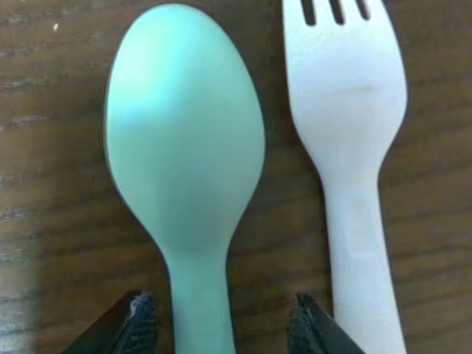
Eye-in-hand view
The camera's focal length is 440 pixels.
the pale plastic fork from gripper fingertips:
6.4 centimeters
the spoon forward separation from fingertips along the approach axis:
1.4 centimeters
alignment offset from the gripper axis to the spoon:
0.6 centimeters left and 4.1 centimeters up
